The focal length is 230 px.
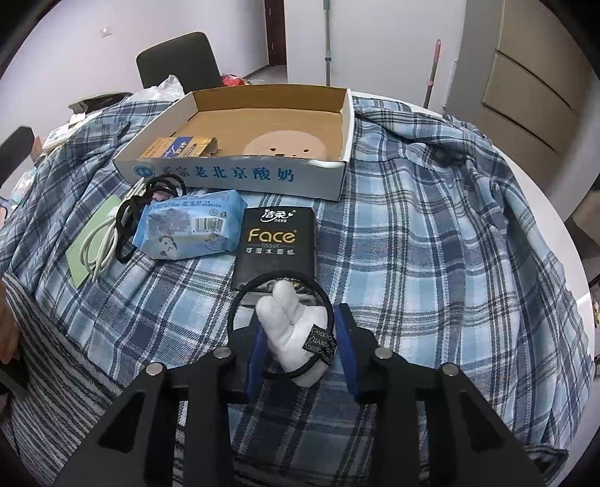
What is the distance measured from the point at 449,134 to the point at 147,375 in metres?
0.309

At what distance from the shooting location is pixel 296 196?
0.188m

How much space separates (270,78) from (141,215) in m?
3.433

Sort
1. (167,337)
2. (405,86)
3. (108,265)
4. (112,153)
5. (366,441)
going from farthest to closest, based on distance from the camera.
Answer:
(405,86) > (112,153) > (108,265) > (167,337) > (366,441)

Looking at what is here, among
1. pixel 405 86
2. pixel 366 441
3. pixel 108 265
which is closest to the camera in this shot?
pixel 366 441

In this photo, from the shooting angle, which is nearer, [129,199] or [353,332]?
[353,332]

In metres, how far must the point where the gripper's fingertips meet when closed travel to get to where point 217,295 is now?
0.056

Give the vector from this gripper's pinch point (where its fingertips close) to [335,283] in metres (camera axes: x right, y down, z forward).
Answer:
(0.023, -0.015, 0.016)

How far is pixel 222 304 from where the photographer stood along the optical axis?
139 mm

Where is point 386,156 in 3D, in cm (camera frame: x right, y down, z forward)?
(9.3, -10.1, 22.0)

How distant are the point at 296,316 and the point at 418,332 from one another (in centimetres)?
8.0

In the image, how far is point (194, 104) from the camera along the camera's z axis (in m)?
0.283

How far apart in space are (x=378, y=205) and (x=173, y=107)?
0.300 metres

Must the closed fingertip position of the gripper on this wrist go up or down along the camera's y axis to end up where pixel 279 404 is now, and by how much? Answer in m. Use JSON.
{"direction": "down", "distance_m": 0.048}

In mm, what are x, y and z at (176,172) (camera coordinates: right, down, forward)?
(-113, -71, 182)

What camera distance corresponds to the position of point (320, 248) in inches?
6.34

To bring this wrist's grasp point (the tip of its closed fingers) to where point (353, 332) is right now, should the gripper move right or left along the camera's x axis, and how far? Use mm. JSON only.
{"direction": "right", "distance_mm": 22}

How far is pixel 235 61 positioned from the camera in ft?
7.356

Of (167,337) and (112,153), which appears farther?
(112,153)

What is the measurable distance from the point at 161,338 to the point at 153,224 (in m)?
0.078

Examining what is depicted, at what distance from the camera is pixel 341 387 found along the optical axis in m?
0.109

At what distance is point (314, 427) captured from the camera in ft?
0.321

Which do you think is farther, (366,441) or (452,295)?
(452,295)

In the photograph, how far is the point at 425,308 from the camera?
0.434ft

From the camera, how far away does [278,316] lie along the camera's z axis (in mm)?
103

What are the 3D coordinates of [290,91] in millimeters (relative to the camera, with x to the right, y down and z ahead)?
(-11, -218, 262)

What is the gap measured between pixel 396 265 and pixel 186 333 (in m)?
0.145
